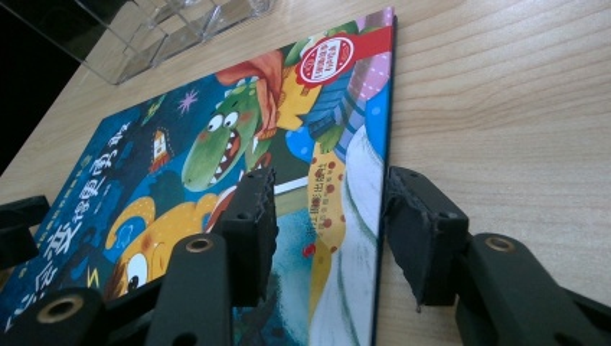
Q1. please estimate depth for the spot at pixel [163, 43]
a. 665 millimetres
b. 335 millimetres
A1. b. 335 millimetres

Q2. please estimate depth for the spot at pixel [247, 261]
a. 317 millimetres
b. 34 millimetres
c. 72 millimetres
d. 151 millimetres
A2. c. 72 millimetres

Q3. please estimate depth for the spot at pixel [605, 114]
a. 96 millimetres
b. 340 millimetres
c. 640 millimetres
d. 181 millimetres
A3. a. 96 millimetres

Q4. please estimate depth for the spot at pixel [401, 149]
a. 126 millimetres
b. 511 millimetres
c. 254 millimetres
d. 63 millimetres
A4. a. 126 millimetres

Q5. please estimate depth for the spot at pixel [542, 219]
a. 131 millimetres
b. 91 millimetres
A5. b. 91 millimetres

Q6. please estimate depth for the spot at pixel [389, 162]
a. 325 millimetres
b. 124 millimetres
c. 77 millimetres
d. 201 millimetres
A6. b. 124 millimetres

